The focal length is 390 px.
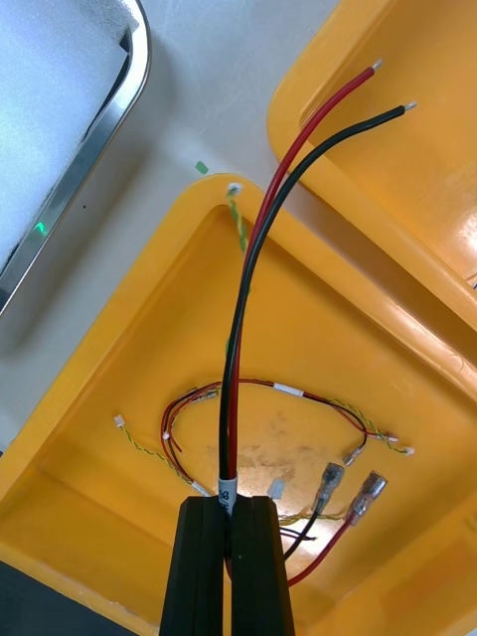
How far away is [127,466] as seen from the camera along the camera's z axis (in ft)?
1.051

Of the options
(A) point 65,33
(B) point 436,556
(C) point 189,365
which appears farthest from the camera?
(B) point 436,556

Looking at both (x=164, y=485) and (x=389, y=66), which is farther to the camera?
(x=164, y=485)

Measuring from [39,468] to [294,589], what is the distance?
255 mm

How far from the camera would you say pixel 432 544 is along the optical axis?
322 millimetres

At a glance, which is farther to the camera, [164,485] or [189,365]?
[164,485]

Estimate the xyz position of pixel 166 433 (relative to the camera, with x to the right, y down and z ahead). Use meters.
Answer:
(-0.049, 0.089, 0.299)

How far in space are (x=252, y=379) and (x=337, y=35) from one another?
20.9 cm

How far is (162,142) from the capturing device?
24.3 cm

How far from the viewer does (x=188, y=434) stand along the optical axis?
307mm

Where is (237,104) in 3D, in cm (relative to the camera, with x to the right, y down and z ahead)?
(0.4, -12.9, 23.5)

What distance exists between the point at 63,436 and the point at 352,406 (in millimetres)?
228

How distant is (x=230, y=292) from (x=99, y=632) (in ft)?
1.090

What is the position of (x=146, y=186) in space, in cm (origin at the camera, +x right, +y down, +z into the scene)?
(-5.4, -8.5, 25.2)

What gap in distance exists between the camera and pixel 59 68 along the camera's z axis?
22.5cm

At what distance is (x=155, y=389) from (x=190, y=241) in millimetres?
136

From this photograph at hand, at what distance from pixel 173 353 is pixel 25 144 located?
165mm

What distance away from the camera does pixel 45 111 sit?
23.3 centimetres

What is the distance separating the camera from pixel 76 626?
354 millimetres

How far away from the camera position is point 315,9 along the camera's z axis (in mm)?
218

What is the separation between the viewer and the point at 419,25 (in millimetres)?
217

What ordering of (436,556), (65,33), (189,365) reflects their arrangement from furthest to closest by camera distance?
(436,556), (189,365), (65,33)

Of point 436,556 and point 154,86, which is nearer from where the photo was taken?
point 154,86
